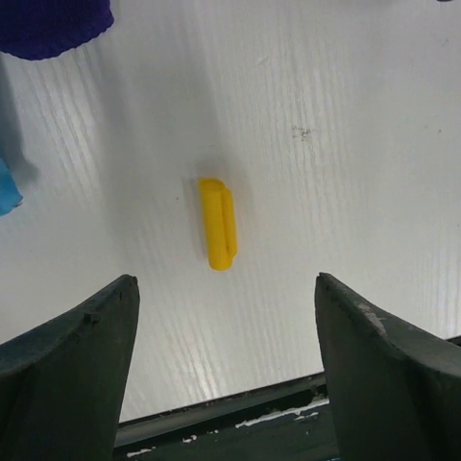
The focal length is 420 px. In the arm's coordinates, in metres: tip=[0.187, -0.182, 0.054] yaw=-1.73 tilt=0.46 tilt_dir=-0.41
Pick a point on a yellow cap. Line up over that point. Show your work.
Yellow cap: at (216, 196)
Where the gripper would land: (215, 237)
Offset right in the picture: about 0.001 m
Offset up in the picture: about 0.019 m
Picture right, in the arm's axes = (cos(yaw), sin(yaw)) = (cos(-1.73), sin(-1.73)) = (-0.159, -0.987)
Picture up, in the arm's axes = (-sin(yaw), cos(yaw)) = (0.987, -0.159)
Move = offset right * picture right + offset up * picture up = 0.001 * (-0.159, -0.987) + 0.019 * (0.987, -0.159) = (0.019, -0.004) m
Target = tip + move = (0.187, -0.182) + (0.019, -0.004) = (0.206, -0.186) m
Distance to move = sqrt(0.019^2 + (-0.004)^2) = 0.019 m
Lined up already (within 0.02 m)? 0.019 < 0.02, so yes
